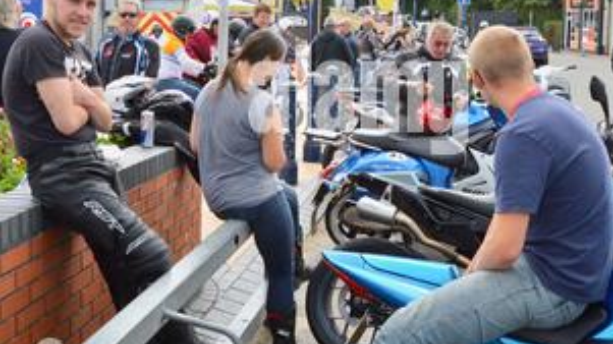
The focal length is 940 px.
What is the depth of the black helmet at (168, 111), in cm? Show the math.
Endpoints: (144, 97), (193, 114)
Actual size ≈ 33.5 cm
Size in the image = √((193 - 144)² + (114 - 97)²) = 52 px
Depth = focal length × actual size / size in the image = 940 × 33.5 / 52 = 605.6 cm
